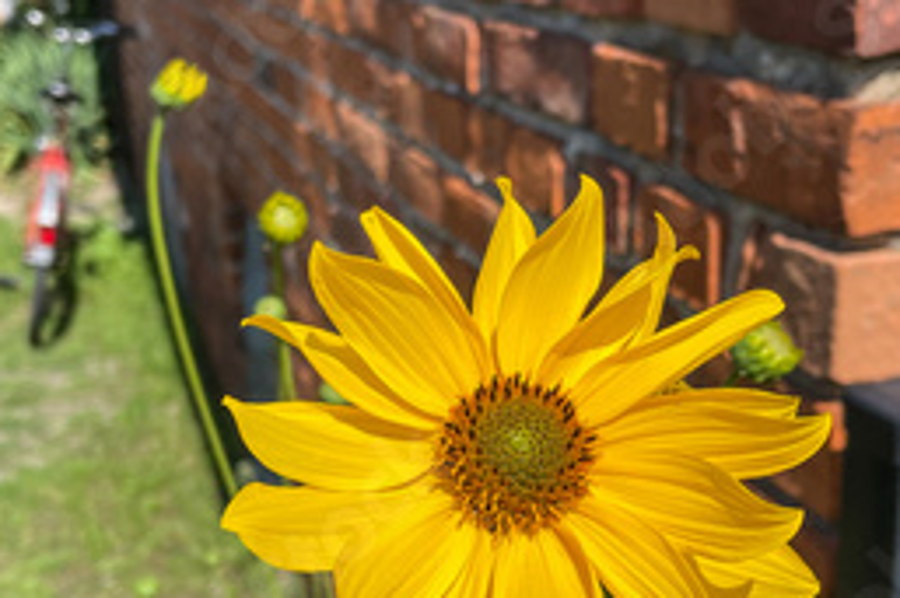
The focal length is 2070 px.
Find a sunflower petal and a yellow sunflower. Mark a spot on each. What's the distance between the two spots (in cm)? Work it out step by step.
Sunflower petal: pixel (723, 431), depth ≈ 30.5 cm
Yellow sunflower: pixel (520, 473), depth ≈ 30.6 cm
Difference across the image ≈ 3.1 cm
Depth difference = 30.6 - 30.5 = 0.1 cm
Total distance = √(difference across the image² + depth difference²) = √(3.1² + 0.1²) = 3.1 cm
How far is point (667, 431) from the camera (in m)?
0.31
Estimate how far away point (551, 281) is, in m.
0.31
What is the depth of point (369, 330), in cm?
31.0
